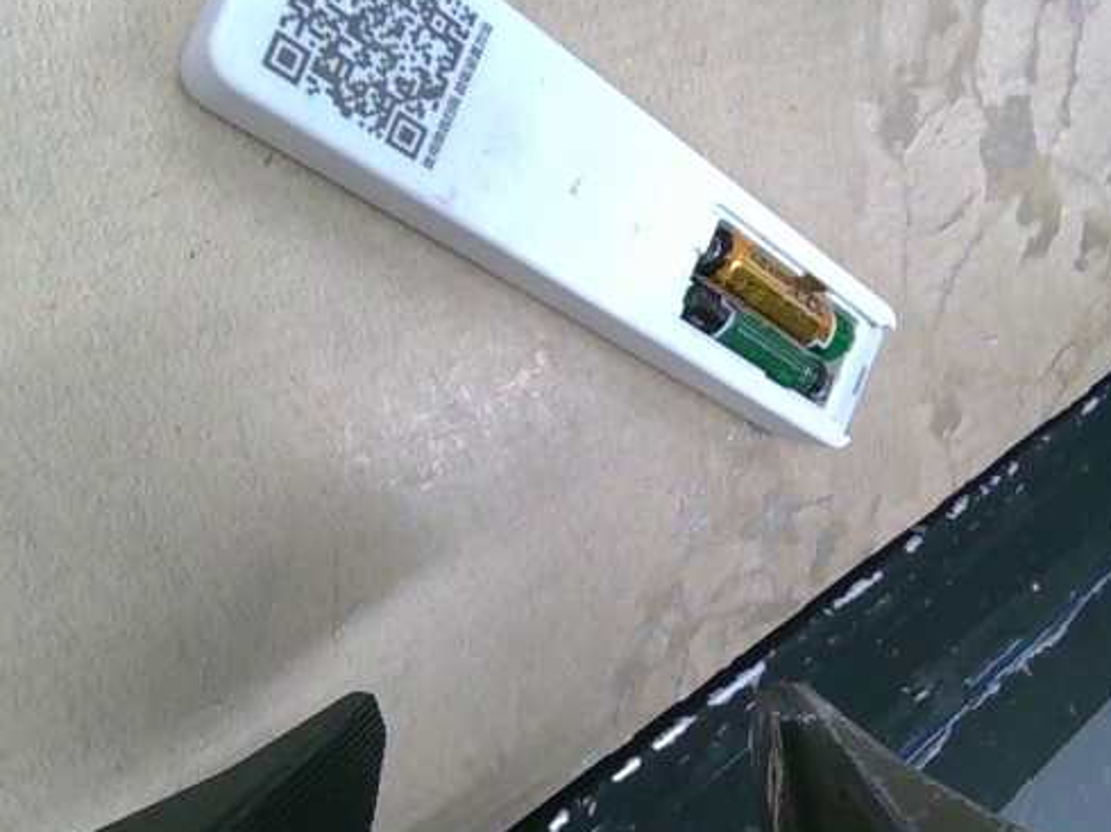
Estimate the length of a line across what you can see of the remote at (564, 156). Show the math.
Actual span ≈ 3.7 cm
Edges: (497, 273), (607, 83)
Span in pixels = √((607 - 497)² + (273 - 83)²) = 220 px
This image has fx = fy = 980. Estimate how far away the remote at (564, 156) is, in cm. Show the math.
Distance = focal length · actual span / span in pixels = 980 · 3.7 / 220 = 16.5 cm
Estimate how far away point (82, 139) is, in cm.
14.1
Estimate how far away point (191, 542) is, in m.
0.163
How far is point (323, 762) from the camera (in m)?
0.117
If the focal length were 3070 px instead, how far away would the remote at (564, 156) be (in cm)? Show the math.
Distance = focal length · actual span / span in pixels = 3070 · 3.7 / 220 = 51.6 cm
